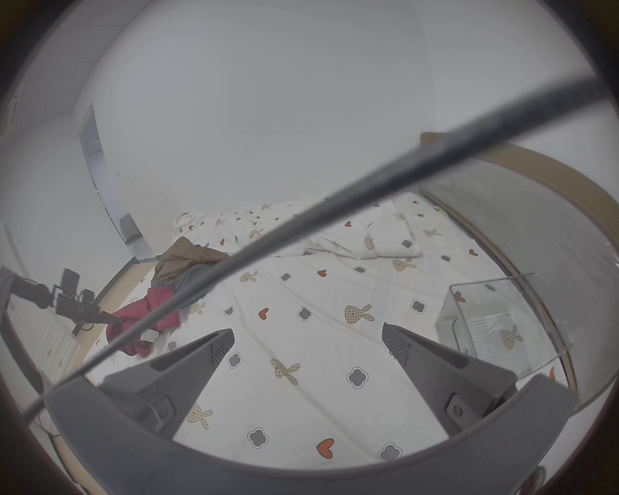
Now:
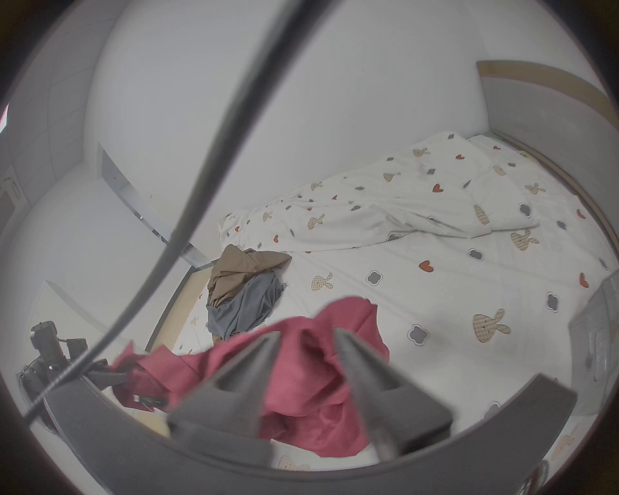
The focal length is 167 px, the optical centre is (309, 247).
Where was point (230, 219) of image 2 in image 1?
[186, 218]
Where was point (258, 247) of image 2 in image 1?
[206, 246]
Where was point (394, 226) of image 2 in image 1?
[308, 245]
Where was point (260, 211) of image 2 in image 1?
[214, 217]
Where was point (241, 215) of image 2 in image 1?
[197, 216]
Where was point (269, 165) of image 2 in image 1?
[233, 180]
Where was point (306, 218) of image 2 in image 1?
[249, 229]
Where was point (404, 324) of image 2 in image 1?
[297, 306]
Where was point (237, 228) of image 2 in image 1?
[191, 227]
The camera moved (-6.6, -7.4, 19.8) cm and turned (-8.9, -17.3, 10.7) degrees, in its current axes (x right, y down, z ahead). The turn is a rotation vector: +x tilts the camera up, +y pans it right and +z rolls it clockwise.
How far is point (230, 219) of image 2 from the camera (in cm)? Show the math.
Match in image 1: (186, 218)
Lens distortion: too large to triangulate
Depth by eye ≈ 121.3 cm
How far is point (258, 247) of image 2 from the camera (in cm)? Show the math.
Match in image 1: (206, 246)
Lens distortion: too large to triangulate
Depth by eye ≈ 94.1 cm
